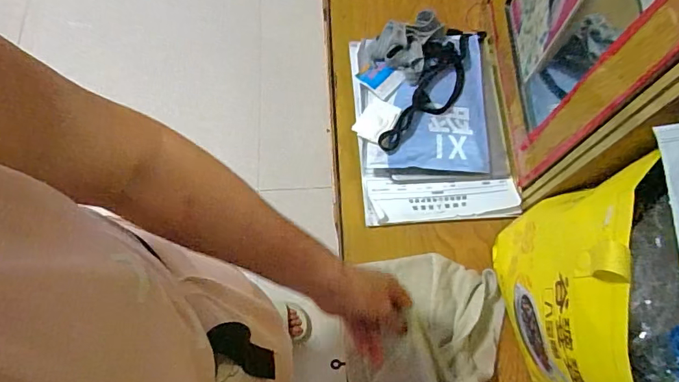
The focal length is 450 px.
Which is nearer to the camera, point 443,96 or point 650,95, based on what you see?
point 650,95

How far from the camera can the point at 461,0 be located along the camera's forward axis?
73.4 centimetres

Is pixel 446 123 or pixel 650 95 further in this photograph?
pixel 446 123

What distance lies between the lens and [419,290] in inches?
23.04

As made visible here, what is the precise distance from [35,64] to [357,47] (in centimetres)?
50.2

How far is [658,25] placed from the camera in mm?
335

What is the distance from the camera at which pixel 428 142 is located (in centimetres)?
62.9

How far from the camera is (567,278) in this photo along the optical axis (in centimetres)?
41.2

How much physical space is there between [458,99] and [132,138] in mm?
461

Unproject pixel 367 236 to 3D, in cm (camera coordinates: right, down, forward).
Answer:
(3.8, 6.2, 62.0)

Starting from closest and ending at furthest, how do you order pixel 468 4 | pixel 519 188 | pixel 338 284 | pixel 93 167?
pixel 93 167
pixel 338 284
pixel 519 188
pixel 468 4

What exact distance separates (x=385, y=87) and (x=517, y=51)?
0.604ft

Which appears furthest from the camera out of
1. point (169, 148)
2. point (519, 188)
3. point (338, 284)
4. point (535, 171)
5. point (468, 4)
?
point (468, 4)

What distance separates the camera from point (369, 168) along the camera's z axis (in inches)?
25.16

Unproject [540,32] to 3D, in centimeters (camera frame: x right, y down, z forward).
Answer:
(23.5, -18.5, 53.0)

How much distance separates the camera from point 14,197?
0.622ft

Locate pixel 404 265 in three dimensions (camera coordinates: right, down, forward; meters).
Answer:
(0.086, 0.099, 0.600)

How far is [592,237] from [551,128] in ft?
0.553

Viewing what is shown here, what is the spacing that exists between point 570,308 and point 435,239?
8.88 inches

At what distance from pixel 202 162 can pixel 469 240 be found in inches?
15.08

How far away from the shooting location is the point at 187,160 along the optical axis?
356 millimetres

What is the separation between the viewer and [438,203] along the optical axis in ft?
2.061

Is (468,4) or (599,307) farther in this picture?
(468,4)
